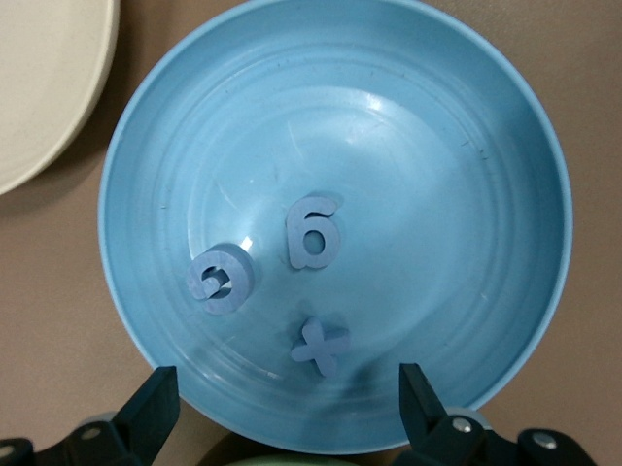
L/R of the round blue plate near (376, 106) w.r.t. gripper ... Right
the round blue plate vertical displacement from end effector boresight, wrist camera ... 4.5 inches up
